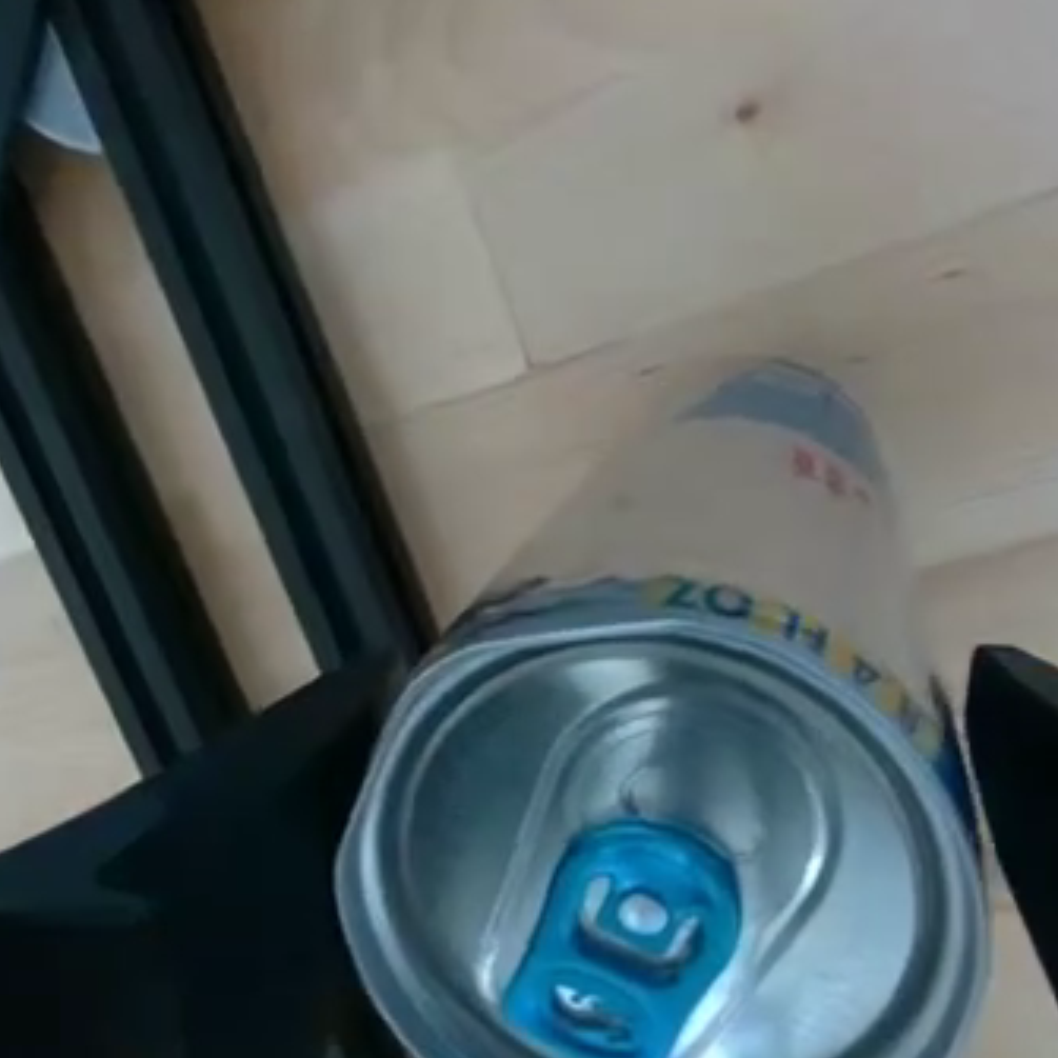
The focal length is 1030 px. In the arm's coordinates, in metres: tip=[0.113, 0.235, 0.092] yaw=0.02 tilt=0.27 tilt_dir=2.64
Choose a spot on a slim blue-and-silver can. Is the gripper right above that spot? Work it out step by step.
Slim blue-and-silver can: pixel (642, 879)
Where the gripper would land: (668, 691)
Gap right in the image ≈ 0.002 m
Gap up in the image ≈ -0.009 m
Image right, in the arm's axes = (cos(yaw), sin(yaw)) = (cos(0.02), sin(0.02)) = (1.000, 0.020)
Image up, in the arm's axes = (-sin(yaw), cos(yaw)) = (-0.020, 1.000)
Move = gap right × image right + gap up × image up = 0.002 × (1.000, 0.020) + (-0.009) × (-0.020, 1.000) = (0.002, -0.009) m
Target = tip + move = (0.113, 0.235) + (0.002, -0.009) = (0.115, 0.226) m
Length of the move = √(0.002² + (-0.009)²) = 0.009 m
Lined up (within 0.02 m)? 0.009 < 0.02, so yes
